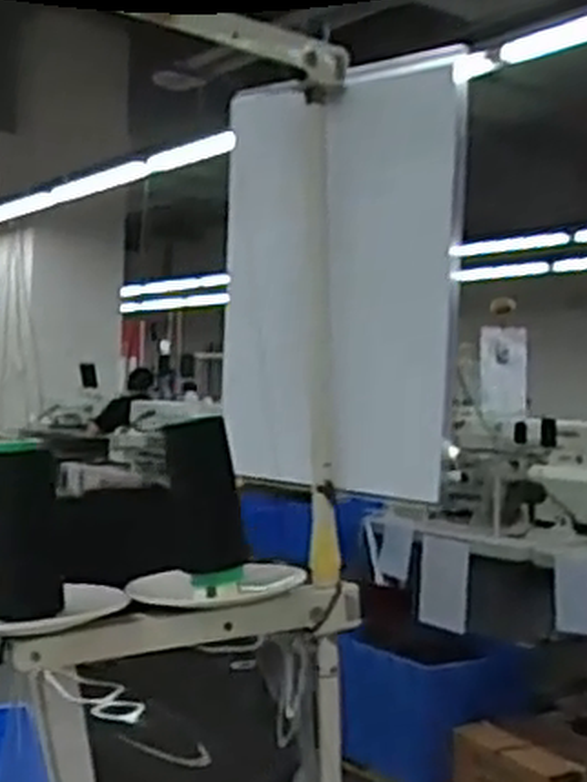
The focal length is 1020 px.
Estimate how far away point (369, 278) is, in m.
0.78
